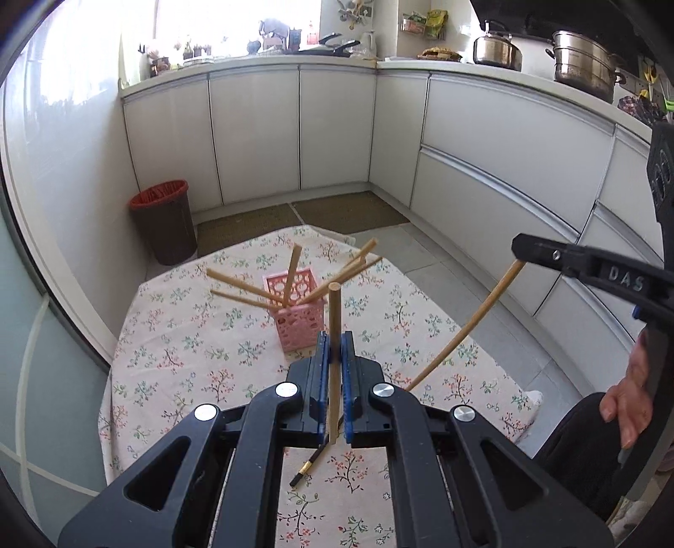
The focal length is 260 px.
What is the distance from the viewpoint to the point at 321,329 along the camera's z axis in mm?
381

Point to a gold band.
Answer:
(309, 464)

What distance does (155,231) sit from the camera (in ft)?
2.71

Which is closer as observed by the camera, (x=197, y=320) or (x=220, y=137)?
(x=197, y=320)

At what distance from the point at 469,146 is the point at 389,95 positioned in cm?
53.6

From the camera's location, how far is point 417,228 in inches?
47.73

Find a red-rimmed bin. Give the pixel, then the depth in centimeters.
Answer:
(162, 228), 83.2 centimeters

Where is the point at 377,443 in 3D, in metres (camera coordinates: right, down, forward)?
(0.012, 0.050, 0.065)

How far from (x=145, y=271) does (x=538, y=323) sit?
1509 millimetres

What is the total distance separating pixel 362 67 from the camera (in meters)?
0.97

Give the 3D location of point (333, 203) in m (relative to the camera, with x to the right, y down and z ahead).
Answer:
(-0.019, -0.393, 1.366)

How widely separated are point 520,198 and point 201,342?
89.8 cm

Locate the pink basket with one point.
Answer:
(301, 325)

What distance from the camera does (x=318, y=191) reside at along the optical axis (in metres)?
1.37

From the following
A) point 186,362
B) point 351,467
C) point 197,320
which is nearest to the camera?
point 351,467

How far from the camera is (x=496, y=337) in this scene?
728 millimetres

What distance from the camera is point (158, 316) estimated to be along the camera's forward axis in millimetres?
425

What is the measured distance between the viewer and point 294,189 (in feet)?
4.25

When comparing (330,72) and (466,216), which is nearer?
(466,216)

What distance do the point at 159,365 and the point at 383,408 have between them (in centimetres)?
43.3

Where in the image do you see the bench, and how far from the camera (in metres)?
(177, 363), 0.355 metres
